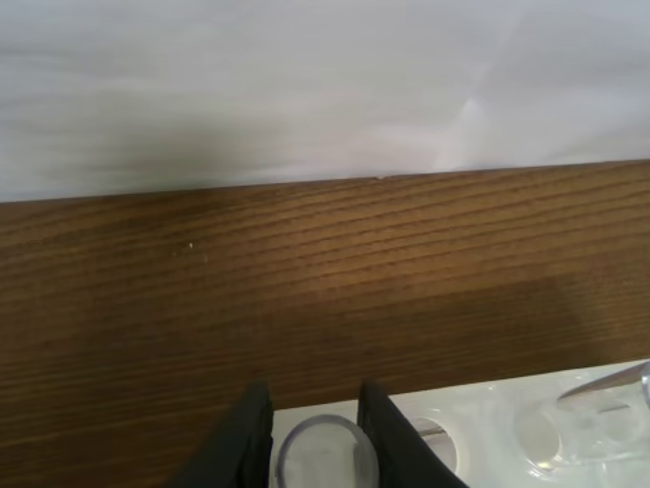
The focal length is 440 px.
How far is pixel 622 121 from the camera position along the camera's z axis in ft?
0.883

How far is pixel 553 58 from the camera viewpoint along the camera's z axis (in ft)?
0.716

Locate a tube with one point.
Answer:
[322, 452]

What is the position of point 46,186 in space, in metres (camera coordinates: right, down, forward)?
(-0.151, -0.031, 0.231)

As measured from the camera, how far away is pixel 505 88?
229mm

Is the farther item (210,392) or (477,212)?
(477,212)

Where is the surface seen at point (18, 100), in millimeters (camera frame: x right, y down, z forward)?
(-133, -62, 184)

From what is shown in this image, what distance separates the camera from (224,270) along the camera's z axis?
0.749 ft

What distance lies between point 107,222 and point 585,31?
256 millimetres

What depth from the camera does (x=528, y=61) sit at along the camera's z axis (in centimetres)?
21.6

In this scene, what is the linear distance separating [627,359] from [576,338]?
2.8 cm

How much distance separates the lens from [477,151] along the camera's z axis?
26.7cm

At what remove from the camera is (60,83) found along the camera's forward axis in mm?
181

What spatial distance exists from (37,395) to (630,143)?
1.200 ft

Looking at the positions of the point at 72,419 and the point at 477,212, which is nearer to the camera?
the point at 72,419

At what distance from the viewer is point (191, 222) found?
23.9 cm

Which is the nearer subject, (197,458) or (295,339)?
(197,458)

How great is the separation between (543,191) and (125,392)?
0.266 metres
